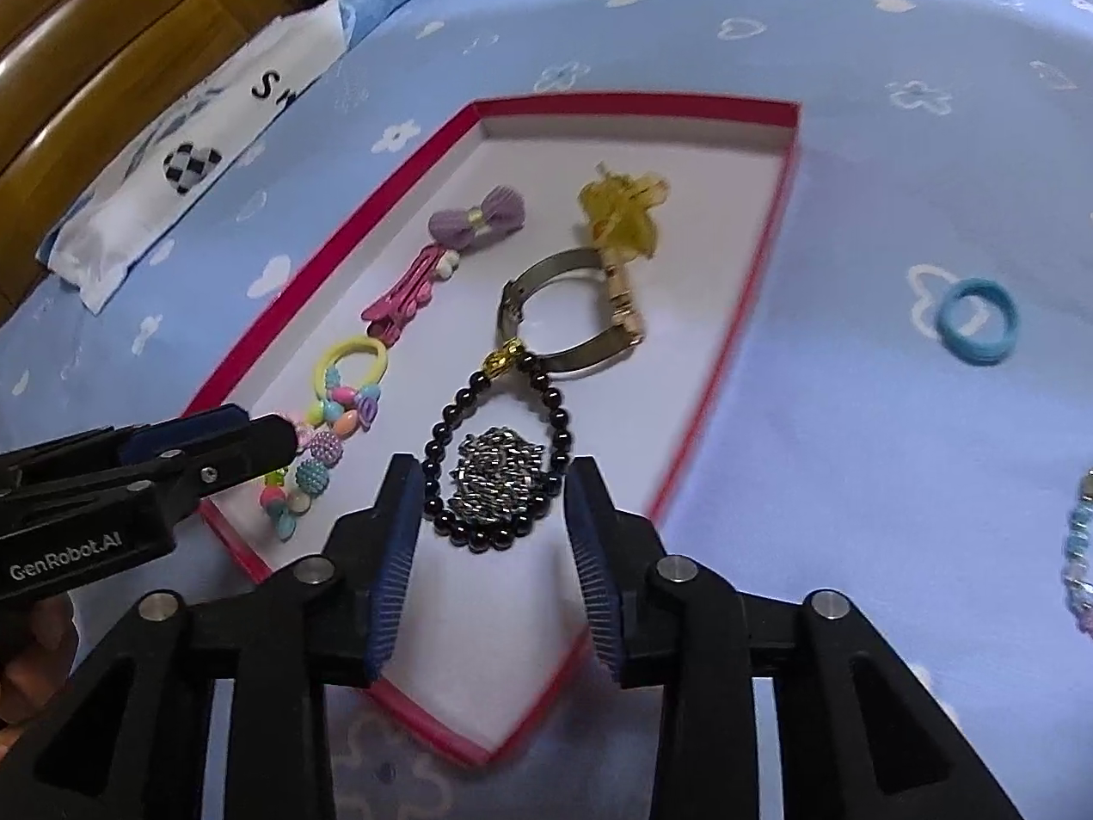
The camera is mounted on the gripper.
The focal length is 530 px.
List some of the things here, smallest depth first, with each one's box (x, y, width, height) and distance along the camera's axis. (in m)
- white tray with red rim: [189, 93, 609, 672], 0.137 m
- black bead bracelet: [421, 337, 152, 217], 0.156 m
- silver metal chain: [448, 427, 98, 97], 0.168 m
- yellow hair claw: [578, 164, 91, 98], 0.208 m
- pink hair clip: [360, 244, 100, 104], 0.235 m
- yellow hair tie: [313, 336, 75, 66], 0.235 m
- purple bow hair clip: [428, 185, 98, 67], 0.247 m

